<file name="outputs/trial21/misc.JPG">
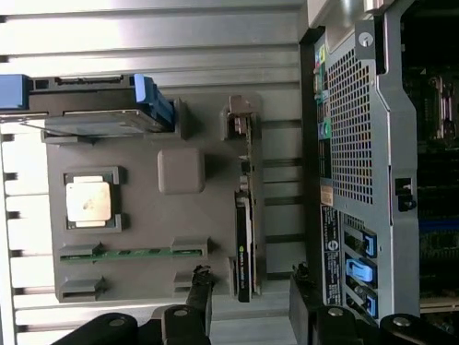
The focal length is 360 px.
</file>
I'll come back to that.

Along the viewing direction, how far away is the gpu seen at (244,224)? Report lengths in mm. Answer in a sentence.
The distance between the camera and the gpu seen at (244,224) comes out to 298 mm.
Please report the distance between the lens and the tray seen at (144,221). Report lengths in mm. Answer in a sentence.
From the viewpoint of this photo, the tray seen at (144,221) is 371 mm away.
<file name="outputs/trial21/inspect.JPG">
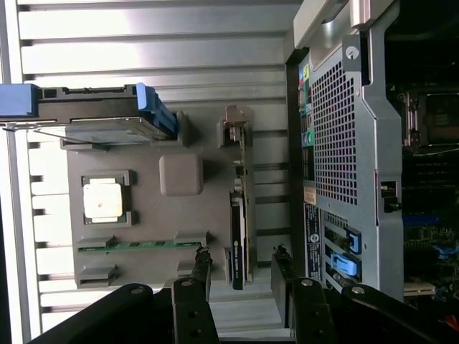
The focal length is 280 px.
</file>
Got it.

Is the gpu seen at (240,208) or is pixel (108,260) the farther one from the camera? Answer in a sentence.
Of the gpu seen at (240,208) and pixel (108,260), the more remote from the camera is pixel (108,260).
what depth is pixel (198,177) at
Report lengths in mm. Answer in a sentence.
The depth of pixel (198,177) is 196 mm.
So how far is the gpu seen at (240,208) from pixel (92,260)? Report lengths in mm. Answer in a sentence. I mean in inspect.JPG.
The distance from the gpu seen at (240,208) to pixel (92,260) is 198 mm.
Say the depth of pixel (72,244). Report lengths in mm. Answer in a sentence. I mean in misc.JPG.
The z-distance from the camera to pixel (72,244) is 367 mm.
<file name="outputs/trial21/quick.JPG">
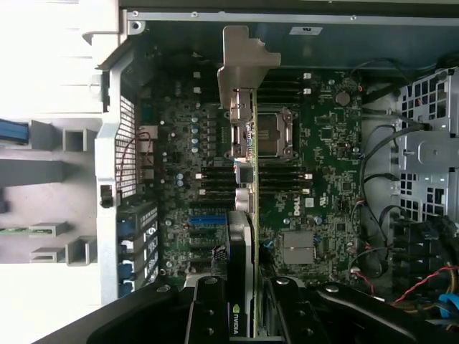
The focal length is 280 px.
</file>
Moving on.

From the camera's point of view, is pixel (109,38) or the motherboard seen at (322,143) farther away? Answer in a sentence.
Ranking the motherboard seen at (322,143) and pixel (109,38) by depth, the farther comes out as the motherboard seen at (322,143).
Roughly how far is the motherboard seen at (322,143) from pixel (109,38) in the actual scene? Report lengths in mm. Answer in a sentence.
The direct distance between the motherboard seen at (322,143) and pixel (109,38) works out to 291 mm.
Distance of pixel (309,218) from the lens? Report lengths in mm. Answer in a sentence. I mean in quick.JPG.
Pixel (309,218) sits 399 mm from the camera.
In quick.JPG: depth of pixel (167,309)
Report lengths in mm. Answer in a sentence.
The estimated depth of pixel (167,309) from the camera is 94 mm.
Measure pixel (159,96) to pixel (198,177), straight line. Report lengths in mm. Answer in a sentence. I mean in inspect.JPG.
Measured point to point, pixel (159,96) and pixel (198,177) are 180 mm apart.
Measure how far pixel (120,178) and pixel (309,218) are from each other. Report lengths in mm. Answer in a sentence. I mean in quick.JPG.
The direct distance between pixel (120,178) and pixel (309,218) works out to 258 mm.
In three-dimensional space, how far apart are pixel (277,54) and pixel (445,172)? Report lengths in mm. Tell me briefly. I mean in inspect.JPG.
Straight-line distance, pixel (277,54) to pixel (445,172): 243 mm.
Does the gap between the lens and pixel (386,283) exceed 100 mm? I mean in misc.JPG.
yes
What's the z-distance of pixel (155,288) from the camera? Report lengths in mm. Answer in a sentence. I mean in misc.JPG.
From where the picture was taken, pixel (155,288) is about 374 mm away.
